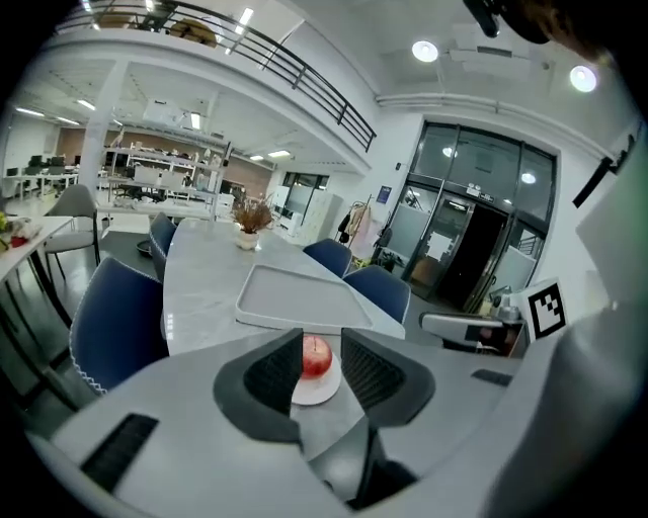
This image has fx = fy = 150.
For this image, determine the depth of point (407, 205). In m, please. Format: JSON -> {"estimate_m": 3.46}
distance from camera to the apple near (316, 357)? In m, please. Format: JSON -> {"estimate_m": 0.22}
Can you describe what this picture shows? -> A gripper is closing around a red apple on a small white plate at a long pale table, in a bright open office with blue chairs and an upper level with a railing.
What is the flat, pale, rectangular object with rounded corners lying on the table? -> A tray
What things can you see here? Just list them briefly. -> Apple, plate, tray, table, chairs, potted plant, glass door, railing, ceiling lights, gripper
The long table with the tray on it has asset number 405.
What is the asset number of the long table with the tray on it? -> The long table's asset number is 405.
